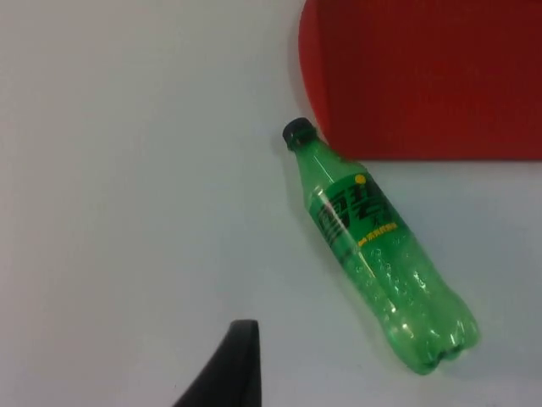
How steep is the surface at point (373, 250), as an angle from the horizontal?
about 22 degrees
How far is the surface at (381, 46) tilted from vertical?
about 87 degrees
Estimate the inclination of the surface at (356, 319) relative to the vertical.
about 90 degrees
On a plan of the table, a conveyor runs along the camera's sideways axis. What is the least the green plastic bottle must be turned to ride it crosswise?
about 34 degrees
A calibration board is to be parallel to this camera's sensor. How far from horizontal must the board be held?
about 31 degrees
